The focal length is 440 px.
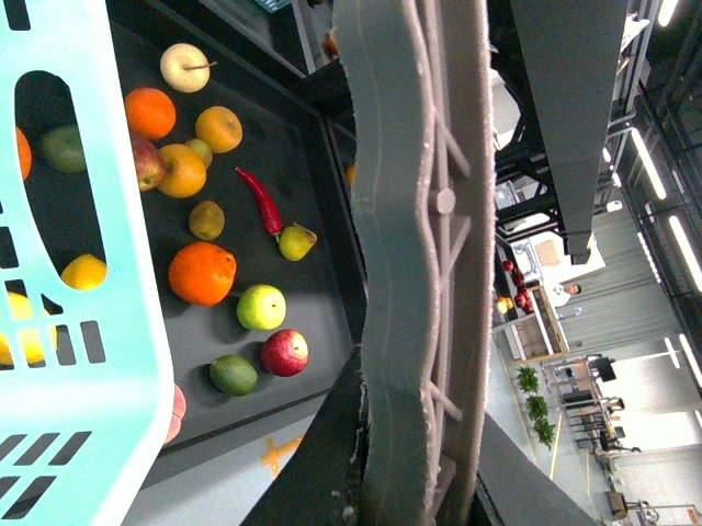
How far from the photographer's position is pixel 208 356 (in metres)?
0.659

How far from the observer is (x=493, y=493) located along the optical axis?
0.065m

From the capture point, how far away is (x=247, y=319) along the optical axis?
711mm

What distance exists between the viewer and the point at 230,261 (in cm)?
63.9

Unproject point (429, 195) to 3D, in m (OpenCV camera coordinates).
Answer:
(0.011, -0.010, 0.063)

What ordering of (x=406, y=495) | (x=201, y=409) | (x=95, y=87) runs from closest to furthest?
(x=406, y=495) → (x=95, y=87) → (x=201, y=409)

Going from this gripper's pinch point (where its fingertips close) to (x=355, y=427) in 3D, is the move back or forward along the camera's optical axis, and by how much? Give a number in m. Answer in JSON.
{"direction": "back", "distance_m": 0.030}

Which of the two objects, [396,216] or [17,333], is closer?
[396,216]

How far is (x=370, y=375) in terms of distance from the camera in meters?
0.065

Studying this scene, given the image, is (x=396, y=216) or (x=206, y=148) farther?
(x=206, y=148)

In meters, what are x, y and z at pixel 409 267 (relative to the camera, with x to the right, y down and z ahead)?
(0.009, 0.000, 0.064)

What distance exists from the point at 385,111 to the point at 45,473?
0.223m

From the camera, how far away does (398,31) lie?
0.061 meters

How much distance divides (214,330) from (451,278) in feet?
2.185

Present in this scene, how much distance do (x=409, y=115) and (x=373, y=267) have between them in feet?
0.076

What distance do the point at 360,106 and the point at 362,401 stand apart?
48 millimetres

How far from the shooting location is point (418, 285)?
0.063 meters

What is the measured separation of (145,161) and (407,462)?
0.613 m

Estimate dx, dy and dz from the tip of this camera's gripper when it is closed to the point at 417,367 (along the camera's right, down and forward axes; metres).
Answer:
(0.000, -0.007, -0.041)

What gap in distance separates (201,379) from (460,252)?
0.634m

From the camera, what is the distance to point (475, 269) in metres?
0.068

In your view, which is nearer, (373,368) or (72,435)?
(373,368)

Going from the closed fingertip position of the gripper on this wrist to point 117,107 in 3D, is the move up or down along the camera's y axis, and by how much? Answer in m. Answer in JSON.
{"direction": "up", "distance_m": 0.096}

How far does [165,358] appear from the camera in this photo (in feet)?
0.726

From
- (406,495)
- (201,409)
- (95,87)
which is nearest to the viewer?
(406,495)

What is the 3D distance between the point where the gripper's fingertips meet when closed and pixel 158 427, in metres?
0.166

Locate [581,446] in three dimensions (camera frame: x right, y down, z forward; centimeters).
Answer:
(3.8, 2.9, 7.1)
